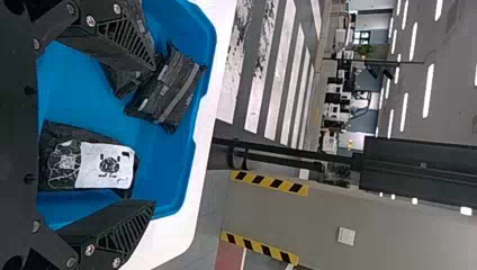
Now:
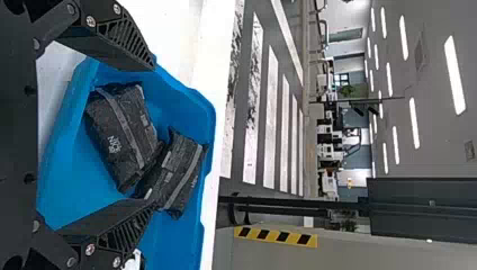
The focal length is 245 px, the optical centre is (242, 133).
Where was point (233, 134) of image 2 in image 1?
[239, 80]
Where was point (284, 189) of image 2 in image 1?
[284, 142]
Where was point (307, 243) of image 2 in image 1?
[298, 191]
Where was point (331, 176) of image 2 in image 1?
[333, 136]
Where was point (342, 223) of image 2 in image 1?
[336, 181]
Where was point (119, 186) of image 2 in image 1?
[116, 91]
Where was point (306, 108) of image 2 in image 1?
[319, 64]
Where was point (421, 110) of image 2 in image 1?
[438, 79]
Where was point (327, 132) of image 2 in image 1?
[337, 92]
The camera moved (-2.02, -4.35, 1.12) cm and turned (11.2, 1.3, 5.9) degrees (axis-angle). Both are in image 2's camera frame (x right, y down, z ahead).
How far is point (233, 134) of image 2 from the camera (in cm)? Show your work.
In image 1: (239, 80)
Lens distortion: small
Corrected for the turn = (239, 80) rotated by (-11.2, -1.3, -5.9) degrees = (231, 129)
Shift in y = 129 - 134 = -5 px, too small to triangulate
Depth by eye ≈ 248.9 cm
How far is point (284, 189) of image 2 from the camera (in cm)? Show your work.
In image 1: (284, 142)
Lens distortion: small
Corrected for the turn = (284, 142) rotated by (-11.2, -1.3, -5.9) degrees = (282, 186)
Shift in y = 186 - 189 = -3 px, too small to triangulate
Depth by eye ≈ 444.5 cm
